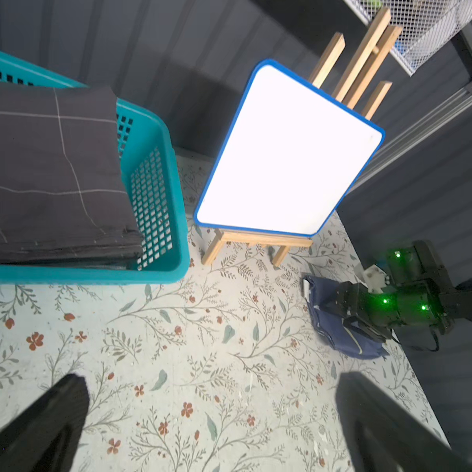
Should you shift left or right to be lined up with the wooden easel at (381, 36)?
right
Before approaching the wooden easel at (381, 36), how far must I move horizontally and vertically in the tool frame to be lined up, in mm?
right: 225 millimeters / up: 148 millimeters
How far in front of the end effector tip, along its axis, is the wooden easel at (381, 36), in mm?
about 353 millimeters
